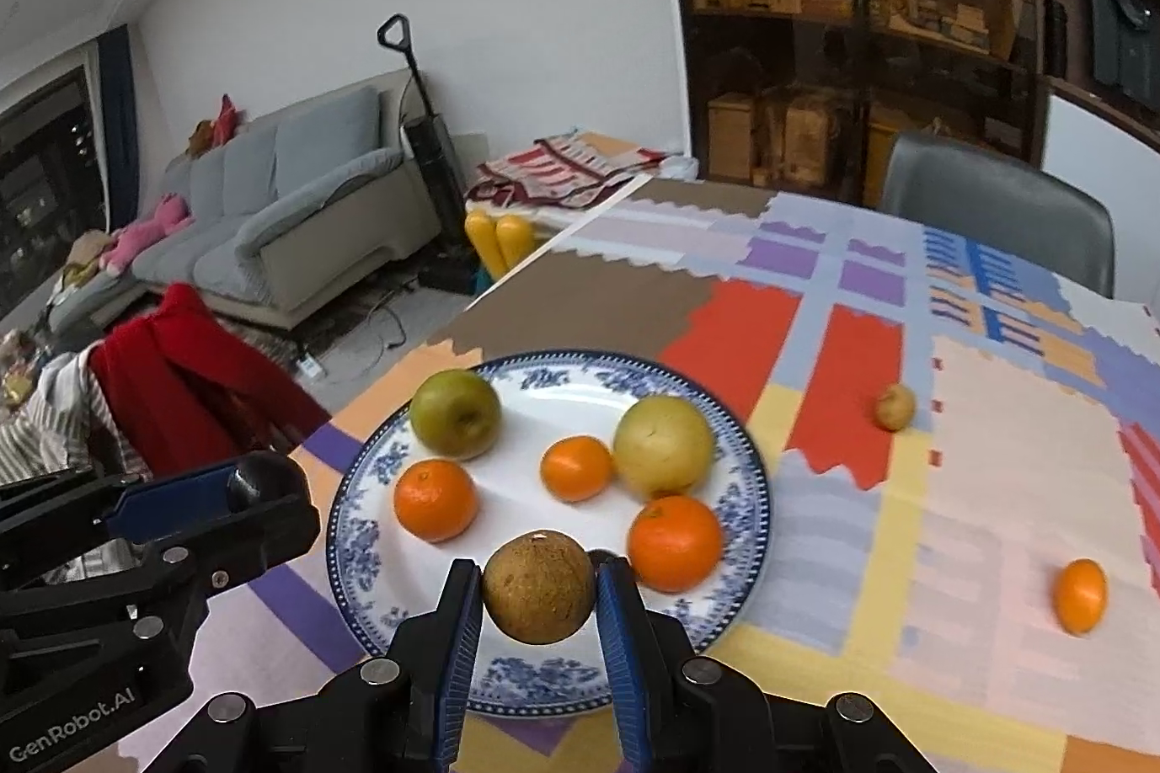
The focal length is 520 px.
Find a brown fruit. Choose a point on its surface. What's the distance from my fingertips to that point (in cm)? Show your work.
Where the fingertips would meet: pixel (543, 577), depth ≈ 12.9 cm
Brown fruit: pixel (537, 578), depth ≈ 11.1 cm
Ahead = object depth - fingertip depth = 11.1 - 12.9 = -1.8 cm
Right of the fingertips ≈ -0.1 cm
Down from the fingertips ≈ -0.5 cm
Total distance = sqrt(ahead^2 + right^2 + down^2) = sqrt((-1.8)^2 + (-0.1)^2 + (-0.5)^2) = 1.9 cm
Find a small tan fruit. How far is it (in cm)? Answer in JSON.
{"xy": [893, 411], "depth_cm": 24.1}
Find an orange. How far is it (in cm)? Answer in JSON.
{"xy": [673, 544], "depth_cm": 19.1}
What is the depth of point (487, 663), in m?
0.19
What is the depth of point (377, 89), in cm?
171.0
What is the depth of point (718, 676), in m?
0.07
